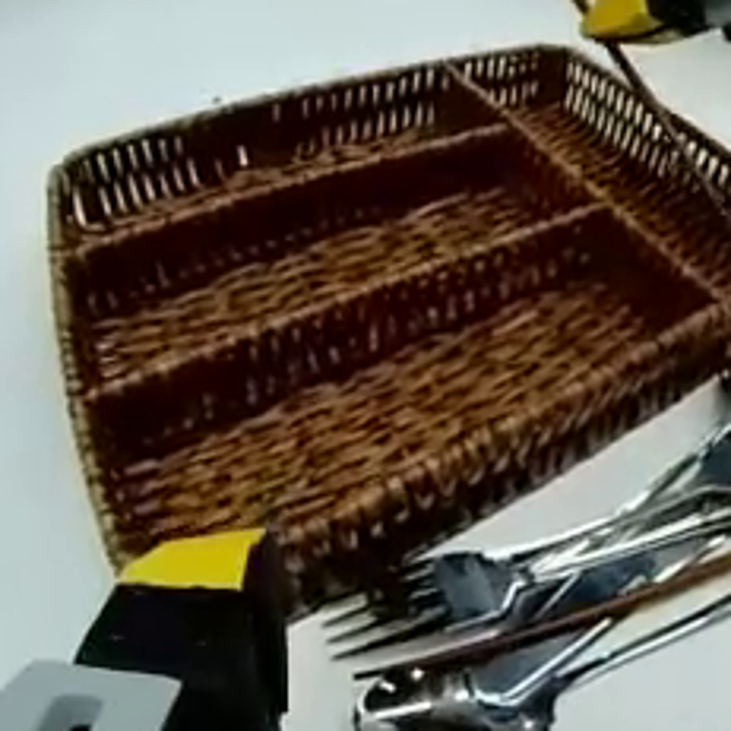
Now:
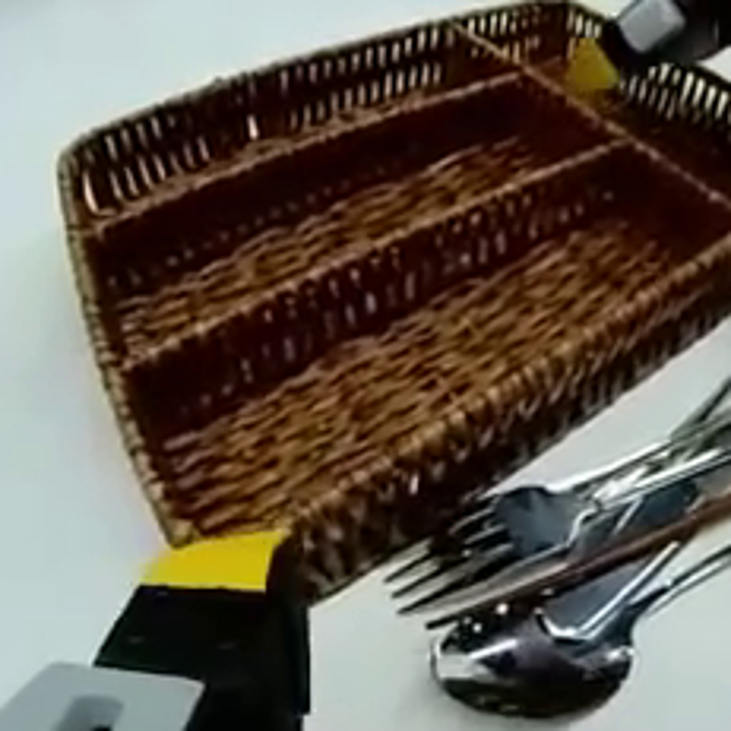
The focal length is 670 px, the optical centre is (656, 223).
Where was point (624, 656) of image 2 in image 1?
[540, 728]
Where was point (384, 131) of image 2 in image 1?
[365, 175]
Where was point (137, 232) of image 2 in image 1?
[117, 258]
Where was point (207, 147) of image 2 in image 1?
[197, 172]
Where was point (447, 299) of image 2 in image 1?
[412, 352]
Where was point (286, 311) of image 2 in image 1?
[249, 353]
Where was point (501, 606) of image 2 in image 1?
[418, 670]
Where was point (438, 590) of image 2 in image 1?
[370, 642]
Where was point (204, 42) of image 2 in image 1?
[209, 59]
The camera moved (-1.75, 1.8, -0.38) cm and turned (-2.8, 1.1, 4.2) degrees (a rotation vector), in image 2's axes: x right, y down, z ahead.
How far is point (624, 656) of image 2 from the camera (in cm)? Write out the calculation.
In image 1: (540, 728)
Lens distortion: too large to triangulate
Depth ≈ 16.6 cm
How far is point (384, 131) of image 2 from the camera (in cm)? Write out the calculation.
In image 1: (365, 175)
Lens distortion: too large to triangulate
Depth ≈ 31.1 cm
